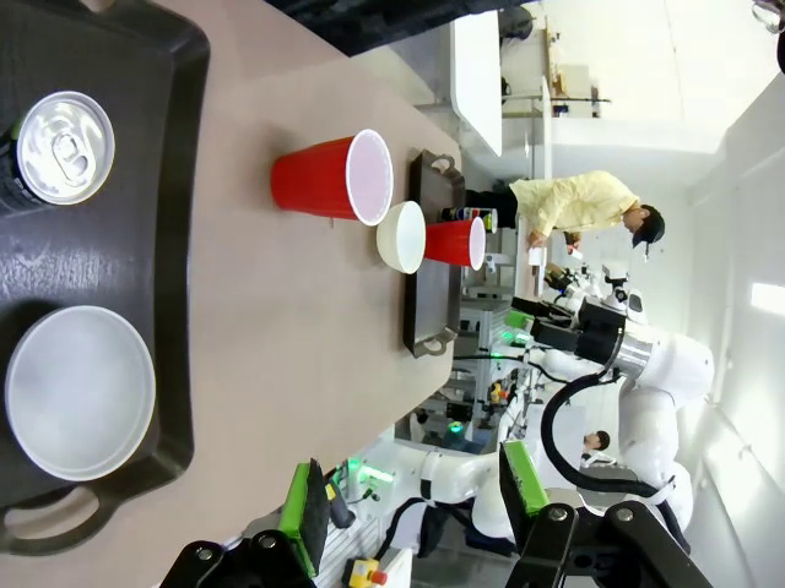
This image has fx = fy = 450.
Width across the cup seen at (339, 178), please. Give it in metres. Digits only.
0.079
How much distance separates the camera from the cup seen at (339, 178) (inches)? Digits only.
15.8
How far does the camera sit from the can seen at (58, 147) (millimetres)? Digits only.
147
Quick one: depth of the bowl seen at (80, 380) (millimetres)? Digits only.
267
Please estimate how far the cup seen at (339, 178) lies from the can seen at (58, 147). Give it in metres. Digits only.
0.275
